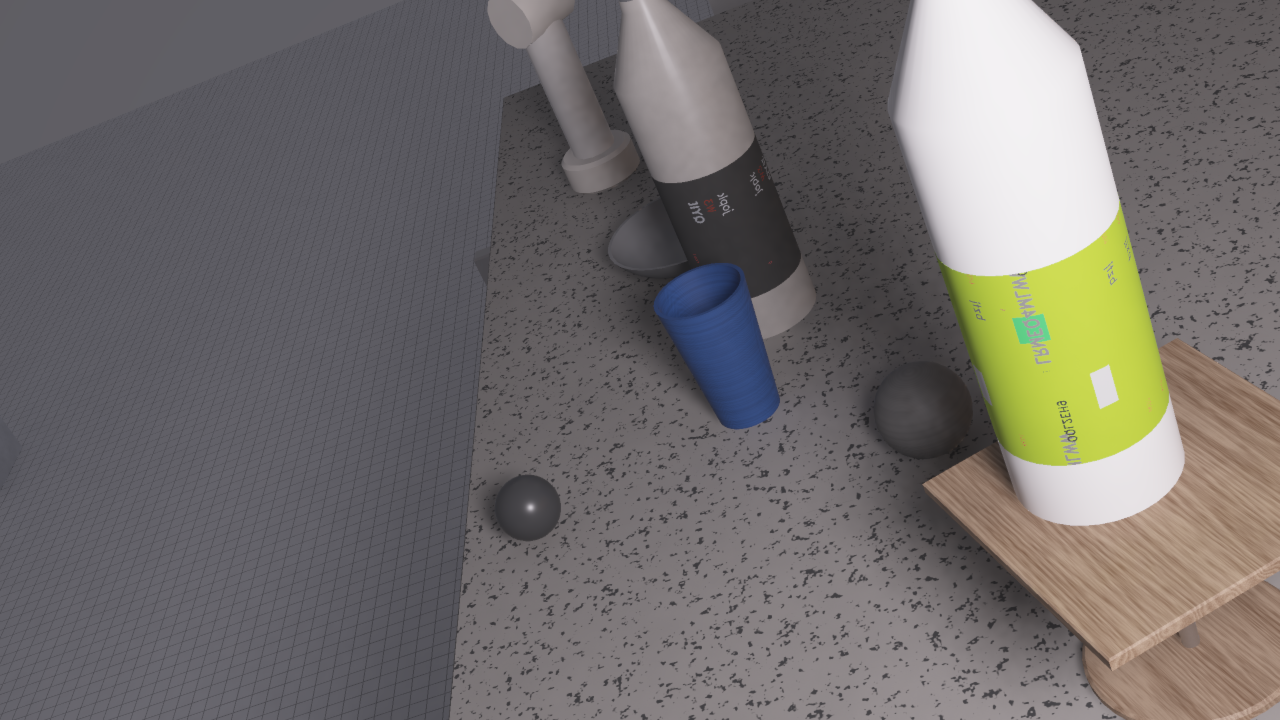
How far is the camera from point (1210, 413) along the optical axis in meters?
0.833

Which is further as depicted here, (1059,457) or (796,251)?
(796,251)

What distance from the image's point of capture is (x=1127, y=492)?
2.581ft

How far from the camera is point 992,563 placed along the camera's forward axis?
0.987m

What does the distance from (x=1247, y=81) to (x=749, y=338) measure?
0.512 meters

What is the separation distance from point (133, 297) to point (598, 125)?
3.066m

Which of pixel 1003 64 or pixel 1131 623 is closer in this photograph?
pixel 1003 64

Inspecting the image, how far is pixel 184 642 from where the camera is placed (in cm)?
288.8

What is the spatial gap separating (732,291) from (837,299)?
0.467 feet

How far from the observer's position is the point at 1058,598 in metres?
0.767

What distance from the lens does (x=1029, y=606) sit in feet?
3.102

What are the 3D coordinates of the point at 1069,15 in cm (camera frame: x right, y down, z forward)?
(42.3, -33.9, 156.9)

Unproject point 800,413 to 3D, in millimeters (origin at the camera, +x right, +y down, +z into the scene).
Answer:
(120, 40, 1194)

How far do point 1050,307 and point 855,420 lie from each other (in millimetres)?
438

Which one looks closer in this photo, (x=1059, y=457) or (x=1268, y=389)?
(x=1059, y=457)

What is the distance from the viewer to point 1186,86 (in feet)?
4.497

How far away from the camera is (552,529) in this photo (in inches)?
46.42
